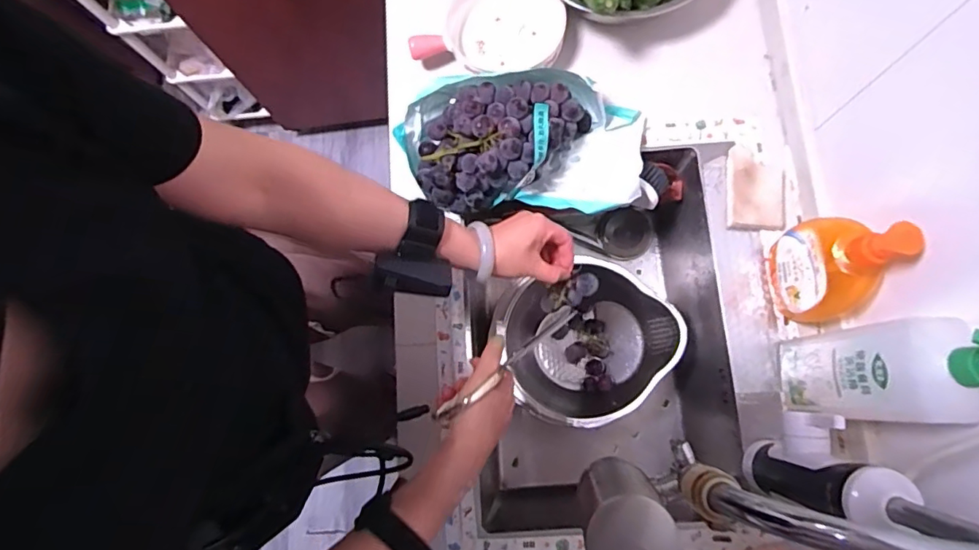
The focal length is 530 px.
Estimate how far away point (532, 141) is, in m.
0.61
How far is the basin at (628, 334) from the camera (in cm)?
77.7
